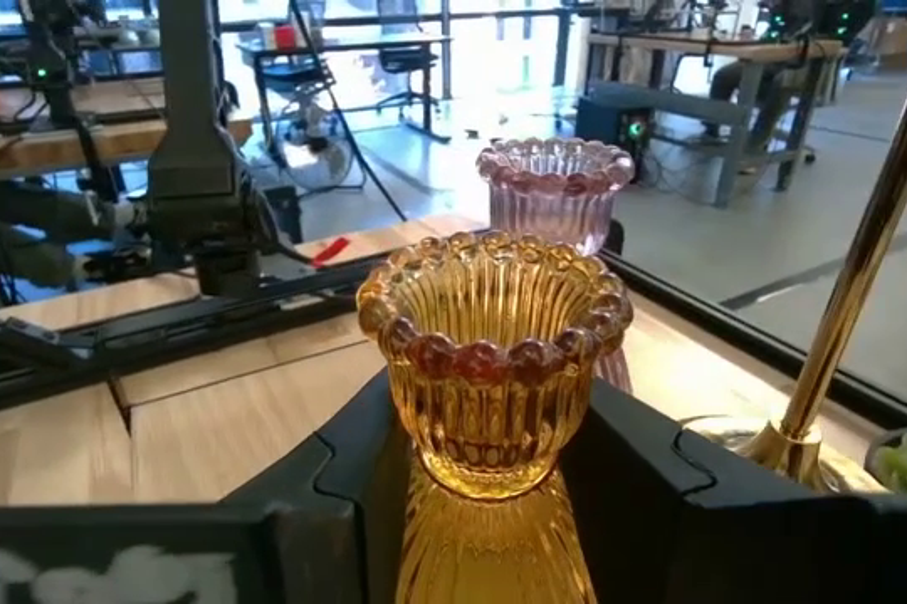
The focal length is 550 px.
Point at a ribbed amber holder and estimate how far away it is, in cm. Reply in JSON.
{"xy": [496, 312], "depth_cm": 9.8}
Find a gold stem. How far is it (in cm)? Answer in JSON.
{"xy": [872, 249], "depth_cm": 11.0}
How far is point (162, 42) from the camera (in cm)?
40.8
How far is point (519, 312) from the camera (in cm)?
9.7
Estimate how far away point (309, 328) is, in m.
0.51
